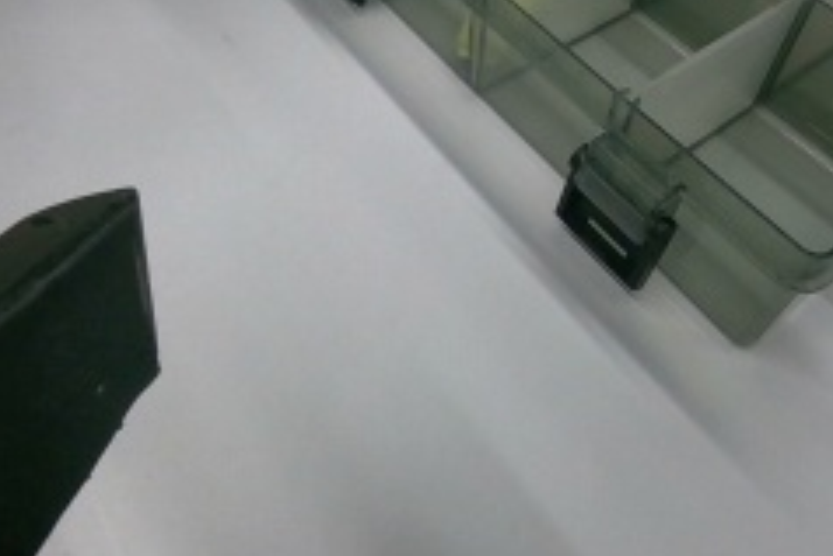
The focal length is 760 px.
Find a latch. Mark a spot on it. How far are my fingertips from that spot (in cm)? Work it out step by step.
Where the fingertips would meet: at (513, 214), depth: about 11.2 cm
Latch: at (621, 197), depth: about 16.1 cm
Ahead = object depth - fingertip depth = 16.1 - 11.2 = 4.9 cm
Right of the fingertips: about 2.7 cm
Down from the fingertips: about -0.1 cm
Total distance = sqrt(ahead^2 + right^2 + down^2) = sqrt(4.9^2 + 2.7^2 + (-0.1)^2) = 5.6 cm
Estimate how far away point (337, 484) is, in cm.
14.9
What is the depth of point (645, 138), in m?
0.154
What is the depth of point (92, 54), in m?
0.217
